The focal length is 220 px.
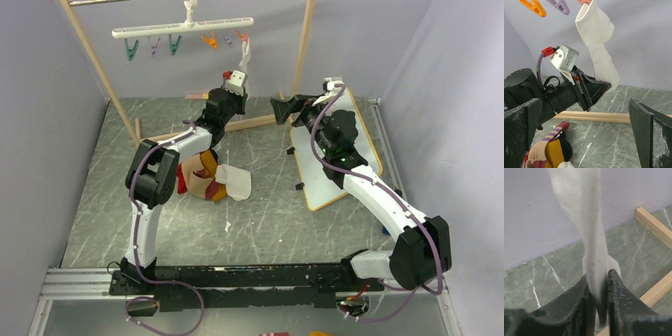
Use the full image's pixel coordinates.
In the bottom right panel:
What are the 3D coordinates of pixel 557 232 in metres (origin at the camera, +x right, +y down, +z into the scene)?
(-0.047, -0.032, 0.359)

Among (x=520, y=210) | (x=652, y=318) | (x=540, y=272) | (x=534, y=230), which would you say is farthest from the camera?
(x=540, y=272)

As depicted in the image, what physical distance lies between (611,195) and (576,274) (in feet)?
0.445

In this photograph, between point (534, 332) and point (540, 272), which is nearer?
point (534, 332)

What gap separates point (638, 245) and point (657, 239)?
0.036 m

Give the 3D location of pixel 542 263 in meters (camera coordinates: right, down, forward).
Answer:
(-0.074, 0.018, 0.372)

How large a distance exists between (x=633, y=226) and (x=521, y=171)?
0.215 metres

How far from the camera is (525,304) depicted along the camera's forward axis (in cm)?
33.4

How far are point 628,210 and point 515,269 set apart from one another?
8.41 inches

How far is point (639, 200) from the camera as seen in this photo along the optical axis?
38.0 cm

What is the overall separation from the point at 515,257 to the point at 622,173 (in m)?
0.210

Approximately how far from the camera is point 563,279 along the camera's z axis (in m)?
0.352

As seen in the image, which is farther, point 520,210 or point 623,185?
point 623,185

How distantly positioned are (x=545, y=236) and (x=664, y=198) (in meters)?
0.229

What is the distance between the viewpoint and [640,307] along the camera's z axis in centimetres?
8.2

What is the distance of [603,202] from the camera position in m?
0.352

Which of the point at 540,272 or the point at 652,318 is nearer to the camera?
the point at 652,318

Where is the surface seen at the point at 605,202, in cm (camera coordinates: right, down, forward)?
(2.9, -8.0, 35.4)

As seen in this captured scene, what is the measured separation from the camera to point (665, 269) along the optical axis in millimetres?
346

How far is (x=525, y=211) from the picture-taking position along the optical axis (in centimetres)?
30.8

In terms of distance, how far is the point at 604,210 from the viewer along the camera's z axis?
36.5 cm

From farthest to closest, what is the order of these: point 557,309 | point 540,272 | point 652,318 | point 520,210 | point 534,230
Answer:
point 540,272, point 534,230, point 520,210, point 557,309, point 652,318

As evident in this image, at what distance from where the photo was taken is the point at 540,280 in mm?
354
